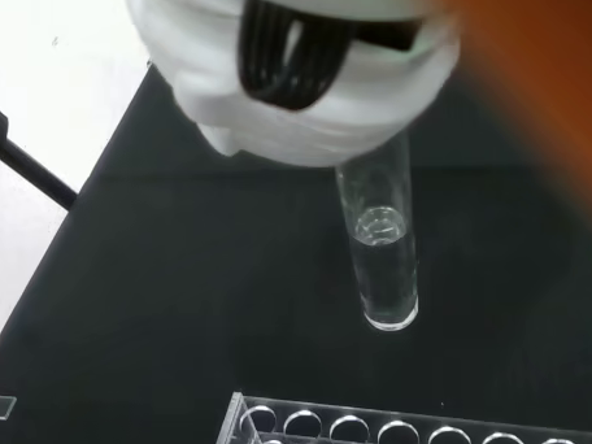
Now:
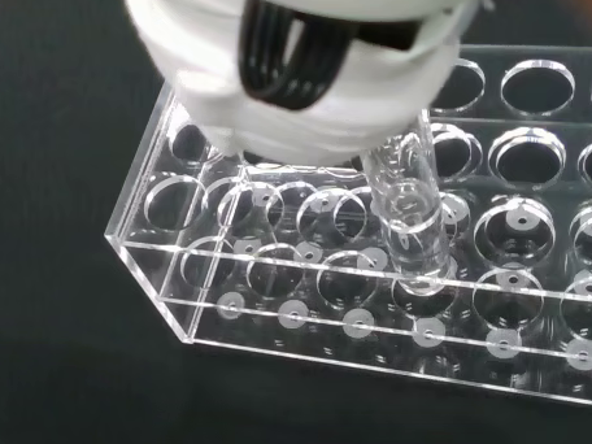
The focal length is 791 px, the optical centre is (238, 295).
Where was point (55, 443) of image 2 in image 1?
out of view
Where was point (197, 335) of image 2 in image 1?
out of view
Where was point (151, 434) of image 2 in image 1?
out of view
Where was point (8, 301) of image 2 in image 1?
out of view
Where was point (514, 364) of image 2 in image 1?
out of view
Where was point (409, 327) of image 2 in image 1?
out of view
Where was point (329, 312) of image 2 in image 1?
out of view
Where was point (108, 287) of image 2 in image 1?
out of view
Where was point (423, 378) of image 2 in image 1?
out of view
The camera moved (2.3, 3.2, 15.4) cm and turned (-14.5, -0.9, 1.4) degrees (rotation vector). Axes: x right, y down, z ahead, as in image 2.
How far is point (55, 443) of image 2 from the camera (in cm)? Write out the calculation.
Same point in image 1: out of view, so can't triangulate
Depth ≈ 28.8 cm
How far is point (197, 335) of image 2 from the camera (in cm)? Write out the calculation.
Same point in image 1: out of view, so can't triangulate
Depth ≈ 29.2 cm
